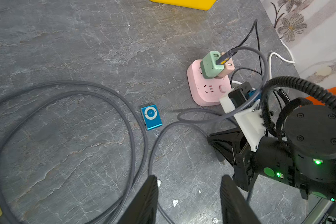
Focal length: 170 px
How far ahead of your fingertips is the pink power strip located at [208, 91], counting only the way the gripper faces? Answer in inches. Looks like 10.1 in.
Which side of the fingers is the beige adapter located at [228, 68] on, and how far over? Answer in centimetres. 8.7 cm right, roughly.
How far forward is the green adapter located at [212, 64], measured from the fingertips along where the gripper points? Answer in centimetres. 25.9 cm forward.
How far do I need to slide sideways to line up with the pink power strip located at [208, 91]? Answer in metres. Estimate: 0.047 m right.
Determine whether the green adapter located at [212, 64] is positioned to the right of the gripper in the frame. Yes
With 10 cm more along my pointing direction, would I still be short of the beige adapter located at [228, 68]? Yes
